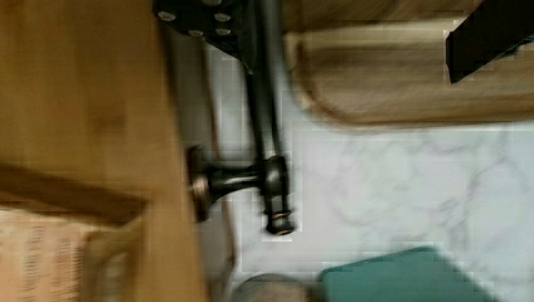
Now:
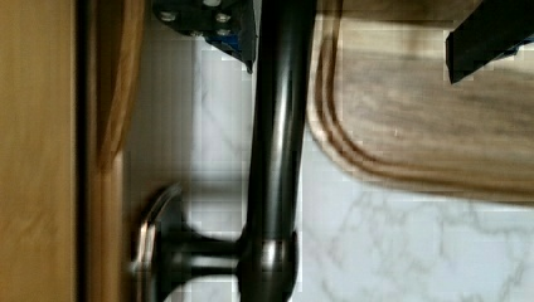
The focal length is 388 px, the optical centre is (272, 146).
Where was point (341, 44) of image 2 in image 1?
[310, 48]
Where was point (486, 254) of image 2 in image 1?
[446, 169]
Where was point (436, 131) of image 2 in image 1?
[384, 89]
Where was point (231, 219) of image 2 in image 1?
hidden
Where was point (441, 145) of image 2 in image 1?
[390, 97]
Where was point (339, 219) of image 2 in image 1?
[337, 164]
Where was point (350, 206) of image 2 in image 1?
[343, 154]
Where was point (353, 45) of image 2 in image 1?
[317, 47]
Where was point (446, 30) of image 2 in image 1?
[373, 25]
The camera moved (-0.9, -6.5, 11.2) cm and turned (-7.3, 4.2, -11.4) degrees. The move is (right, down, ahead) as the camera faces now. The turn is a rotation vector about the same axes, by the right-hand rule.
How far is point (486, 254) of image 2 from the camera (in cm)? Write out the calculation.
Match in image 1: (446, 169)
Lens distortion: small
Without the rotation = (446, 169) rotated by (7.3, -4.2, 11.4) degrees = (409, 150)
Shift in y = 150 − 254 = -104 px
Pixels from centre = 150 − 146 = 4 px
Depth = (focal length × move down − pixels from centre × move ahead) ÷ shift = (388 × (-6.5) − 4 × 11.2) ÷ (-104) = (-2522 − 44.8) ÷ (-104) = -2566.8 ÷ (-104) = 24.7 cm
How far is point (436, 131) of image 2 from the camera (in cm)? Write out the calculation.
Match in image 1: (384, 89)
Lens distortion: small
Without the rotation = (384, 89) rotated by (7.3, -4.2, 11.4) degrees = (370, 60)
Shift in y = 60 − 131 = -71 px
Pixels from centre = 60 − 146 = -86 px
Depth = (focal length × move down − pixels from centre × move ahead) ÷ shift = (388 × (-6.5) − (-86) × 11.2) ÷ (-71) = (-2522 − (-963.2)) ÷ (-71) = -1558.8 ÷ (-71) = 22.0 cm
